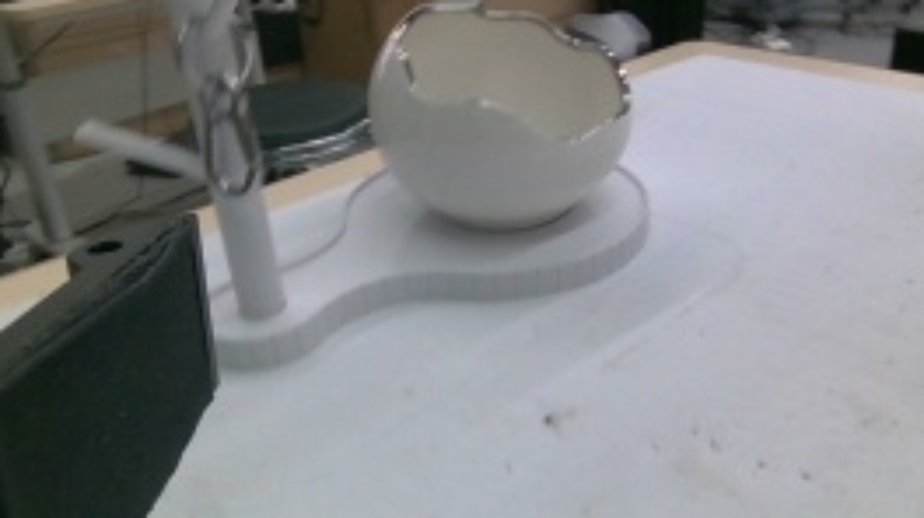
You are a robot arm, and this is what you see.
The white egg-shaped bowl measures 12 cm across.
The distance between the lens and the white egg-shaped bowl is 43 cm.
